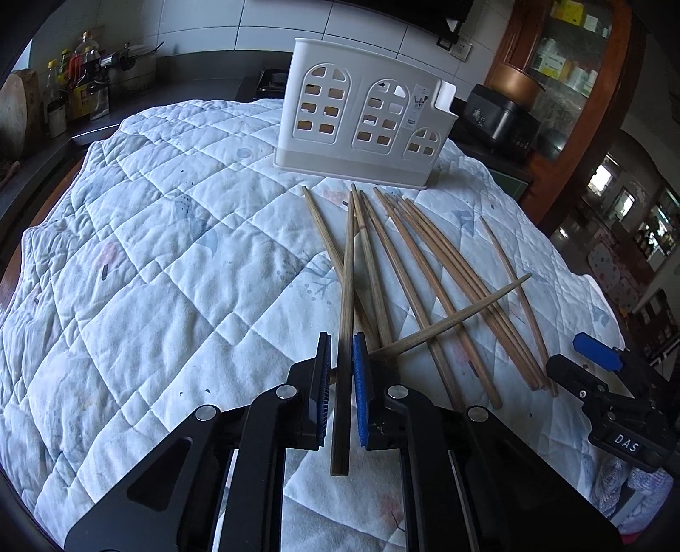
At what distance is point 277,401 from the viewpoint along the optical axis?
0.232 feet

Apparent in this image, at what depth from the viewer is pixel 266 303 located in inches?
6.10

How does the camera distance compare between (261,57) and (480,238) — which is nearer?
(480,238)

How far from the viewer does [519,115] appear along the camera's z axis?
2.182 feet

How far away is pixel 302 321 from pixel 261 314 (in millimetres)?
25

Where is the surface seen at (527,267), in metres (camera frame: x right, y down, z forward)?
(0.231, -0.009, 0.271)

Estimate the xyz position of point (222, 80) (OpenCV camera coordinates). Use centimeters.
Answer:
(-44.0, -70.7, 68.0)

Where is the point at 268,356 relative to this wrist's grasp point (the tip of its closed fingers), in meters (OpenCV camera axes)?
(-0.040, 0.010, 0.003)

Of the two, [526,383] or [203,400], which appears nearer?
[203,400]

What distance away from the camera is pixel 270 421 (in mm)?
62

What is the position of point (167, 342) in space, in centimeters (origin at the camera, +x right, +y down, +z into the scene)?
(-9.9, 3.8, 12.0)

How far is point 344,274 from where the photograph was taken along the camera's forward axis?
179 mm

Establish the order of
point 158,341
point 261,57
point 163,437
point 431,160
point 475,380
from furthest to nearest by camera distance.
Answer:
point 261,57
point 431,160
point 475,380
point 158,341
point 163,437

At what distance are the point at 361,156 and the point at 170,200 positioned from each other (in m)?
0.198

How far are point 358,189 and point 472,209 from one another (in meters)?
0.174

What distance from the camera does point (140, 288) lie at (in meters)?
0.135

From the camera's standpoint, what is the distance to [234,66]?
0.684 metres

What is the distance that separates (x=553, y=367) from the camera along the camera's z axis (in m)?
0.138

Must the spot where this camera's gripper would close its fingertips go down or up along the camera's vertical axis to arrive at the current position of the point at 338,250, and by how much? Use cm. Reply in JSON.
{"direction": "up", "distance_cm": 5.3}

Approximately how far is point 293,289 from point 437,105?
11.31 inches

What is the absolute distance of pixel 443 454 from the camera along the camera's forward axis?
49mm

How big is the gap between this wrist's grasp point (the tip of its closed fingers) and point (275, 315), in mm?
46

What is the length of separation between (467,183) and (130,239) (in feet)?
1.498

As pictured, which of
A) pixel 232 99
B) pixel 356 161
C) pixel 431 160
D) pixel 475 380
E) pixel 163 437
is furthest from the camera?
pixel 232 99

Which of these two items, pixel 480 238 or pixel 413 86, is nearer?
pixel 413 86

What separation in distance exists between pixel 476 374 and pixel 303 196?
0.209m

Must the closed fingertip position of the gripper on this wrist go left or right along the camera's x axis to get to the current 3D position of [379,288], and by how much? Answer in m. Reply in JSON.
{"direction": "right", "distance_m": 0.026}
